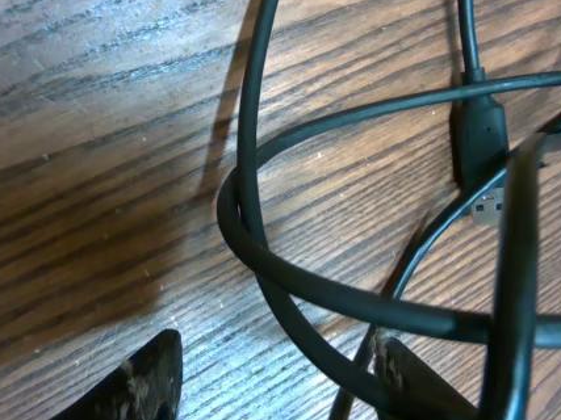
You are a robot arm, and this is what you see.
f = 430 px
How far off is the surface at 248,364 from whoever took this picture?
12.3 cm

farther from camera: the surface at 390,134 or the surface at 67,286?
the surface at 390,134

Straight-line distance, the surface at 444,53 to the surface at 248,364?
11.0 cm

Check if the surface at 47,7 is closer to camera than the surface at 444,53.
yes

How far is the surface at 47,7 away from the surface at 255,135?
5.2 cm

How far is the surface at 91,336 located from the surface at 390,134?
9.8 cm

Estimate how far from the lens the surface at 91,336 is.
10.6 cm

